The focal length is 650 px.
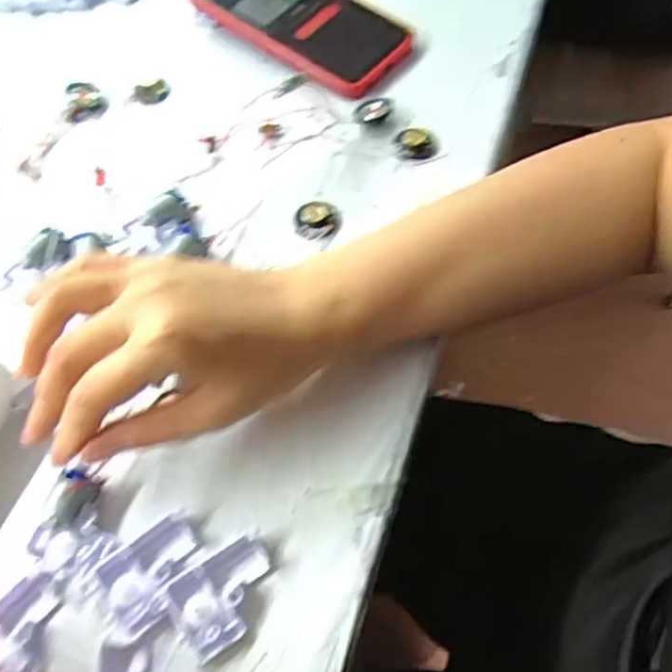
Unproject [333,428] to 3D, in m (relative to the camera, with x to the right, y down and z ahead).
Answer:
(-0.002, 0.047, 0.328)

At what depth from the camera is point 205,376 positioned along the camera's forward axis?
0.27m

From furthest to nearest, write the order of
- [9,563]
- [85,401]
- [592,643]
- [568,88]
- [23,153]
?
[568,88] > [23,153] > [592,643] > [9,563] > [85,401]

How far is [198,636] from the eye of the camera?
269 mm

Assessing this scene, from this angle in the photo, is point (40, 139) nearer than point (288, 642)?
No

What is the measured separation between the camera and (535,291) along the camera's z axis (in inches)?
13.70

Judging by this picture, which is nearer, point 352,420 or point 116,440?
point 116,440

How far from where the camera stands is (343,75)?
448mm

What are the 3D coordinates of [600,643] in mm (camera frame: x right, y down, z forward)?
(141, 164, 340)

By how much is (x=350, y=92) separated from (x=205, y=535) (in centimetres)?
30.8

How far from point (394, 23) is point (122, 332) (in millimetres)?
336

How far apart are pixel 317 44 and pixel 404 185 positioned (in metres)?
0.12

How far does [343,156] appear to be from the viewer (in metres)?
0.42

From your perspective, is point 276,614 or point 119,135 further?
point 119,135

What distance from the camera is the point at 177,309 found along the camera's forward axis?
10.31 inches

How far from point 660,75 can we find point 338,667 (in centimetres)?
90.9

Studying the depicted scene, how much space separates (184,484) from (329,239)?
0.17m

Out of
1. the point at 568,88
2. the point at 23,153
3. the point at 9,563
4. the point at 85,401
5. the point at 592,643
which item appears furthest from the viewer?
the point at 568,88

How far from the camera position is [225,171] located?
0.43 m

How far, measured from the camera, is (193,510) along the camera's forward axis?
307 mm

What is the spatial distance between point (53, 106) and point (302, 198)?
203mm

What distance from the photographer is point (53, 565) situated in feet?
0.95

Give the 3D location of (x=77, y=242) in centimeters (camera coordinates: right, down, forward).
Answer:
(-15.1, -5.4, 37.7)
